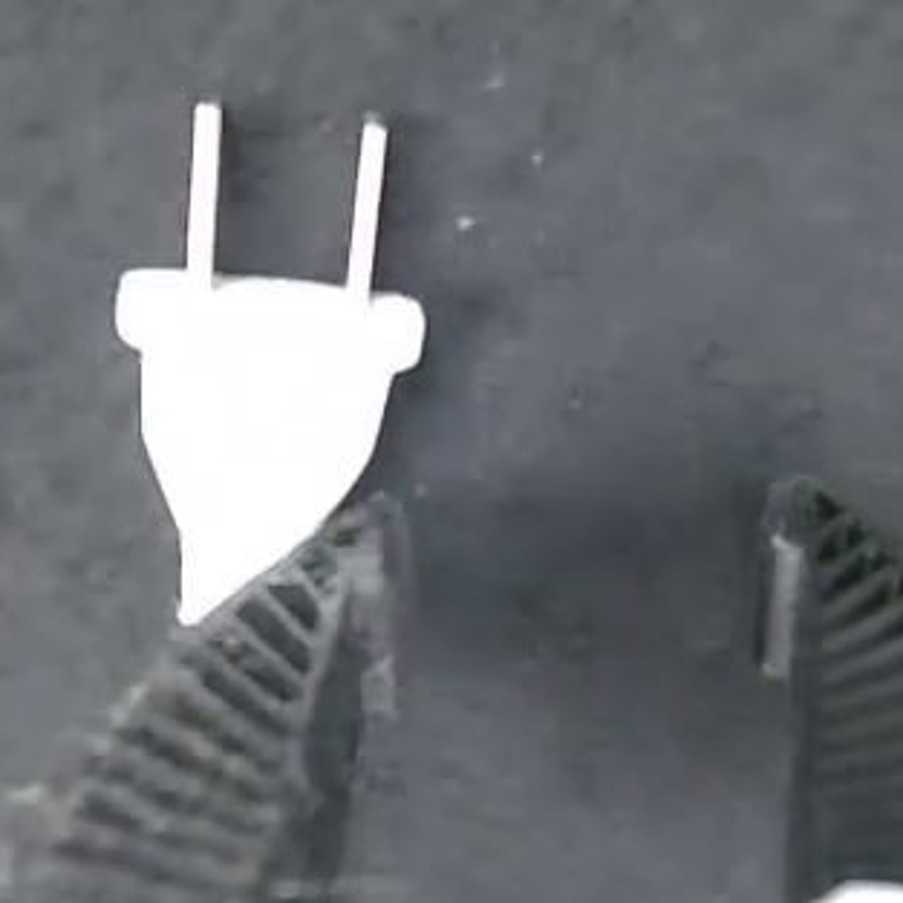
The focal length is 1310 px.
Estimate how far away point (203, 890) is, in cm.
8.3
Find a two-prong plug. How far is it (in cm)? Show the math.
Location: (261, 373)
Endpoints: (141, 375), (423, 315)
Size in pixels = √((423 - 141)² + (375 - 315)²) = 288 px
Physical size ≈ 2.4 cm
Distance = focal length × physical size / size in pixels = 1310 × 2.4 / 288 = 10.9 cm
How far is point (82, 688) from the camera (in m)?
0.127
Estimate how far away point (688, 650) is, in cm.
13.0
